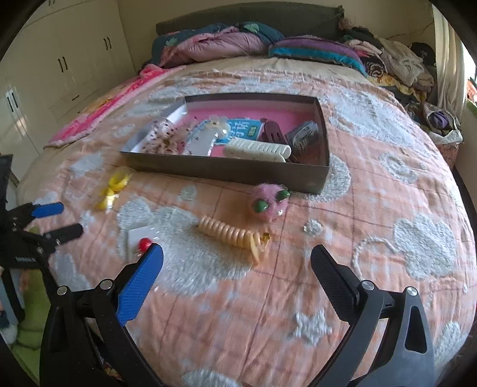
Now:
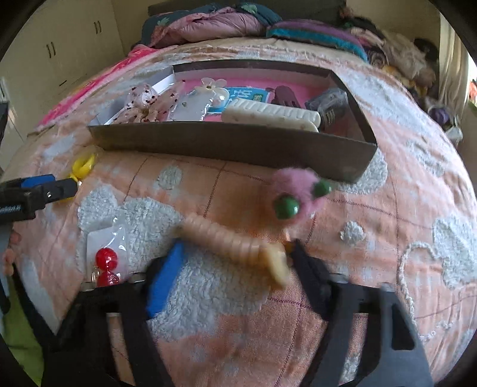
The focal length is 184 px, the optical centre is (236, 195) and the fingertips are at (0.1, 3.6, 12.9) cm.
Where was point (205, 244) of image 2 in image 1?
[212, 235]
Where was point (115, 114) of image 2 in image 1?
[141, 141]
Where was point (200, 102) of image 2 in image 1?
[208, 136]
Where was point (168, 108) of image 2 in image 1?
[184, 140]
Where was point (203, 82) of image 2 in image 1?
[210, 119]
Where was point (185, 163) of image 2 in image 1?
[199, 183]
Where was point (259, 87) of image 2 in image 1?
[256, 118]
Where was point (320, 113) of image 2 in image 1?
[294, 143]
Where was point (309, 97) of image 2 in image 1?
[294, 125]
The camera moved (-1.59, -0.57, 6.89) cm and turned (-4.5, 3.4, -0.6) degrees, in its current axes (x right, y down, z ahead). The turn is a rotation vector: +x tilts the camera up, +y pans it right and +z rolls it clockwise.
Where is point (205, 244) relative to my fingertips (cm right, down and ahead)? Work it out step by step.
Same point in image 1: (212, 235)
Lens distortion: small
Without the rotation = (212, 235) rotated by (4.5, -3.4, 0.6) degrees = (201, 220)
Disparity in y = 220 - 244 = -24 px
Pixels from centre = 220 - 195 = 25 px
Depth = (focal length * move down - pixels from centre * move ahead) / disparity = (184 * (-0.57) - 25 * 6.89) / (-24) = (-104.88 - 172.25) / (-24) = -277.13 / (-24) = 11.5 cm
Right of the camera: about -2.1 cm
Down from the camera: about 3.2 cm
Offset = (right, down, depth) - fingertips = (-2.1, 3.2, 11.5) - (0.1, 3.6, 12.9) = (-2.2, -0.4, -1.4) cm
Would closing now pinch that exact spot? maybe
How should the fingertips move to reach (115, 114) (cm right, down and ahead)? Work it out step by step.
Same point in image 1: (141, 141)
Lens distortion: too large to triangulate
Depth: about 20.1 cm
Right of the camera: about -17.4 cm
Down from the camera: about -11.7 cm
Offset = (right, down, depth) - fingertips = (-17.4, -11.7, 20.1) - (0.1, 3.6, 12.9) = (-17.5, -15.3, 7.2) cm
Would closing now pinch that exact spot? no
